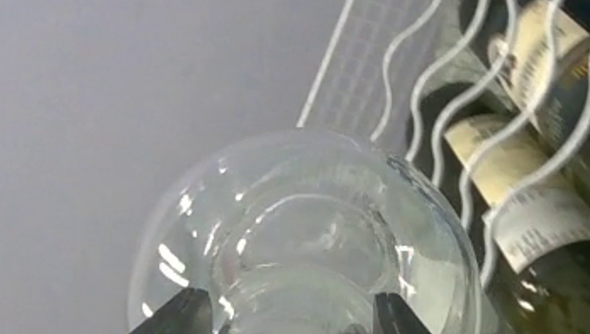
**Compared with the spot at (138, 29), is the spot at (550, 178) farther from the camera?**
no

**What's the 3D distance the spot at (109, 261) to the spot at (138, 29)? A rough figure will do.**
8 in

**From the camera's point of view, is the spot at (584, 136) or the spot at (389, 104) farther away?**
the spot at (389, 104)

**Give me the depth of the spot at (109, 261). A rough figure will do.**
26 in

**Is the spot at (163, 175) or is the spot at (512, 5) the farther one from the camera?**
the spot at (163, 175)

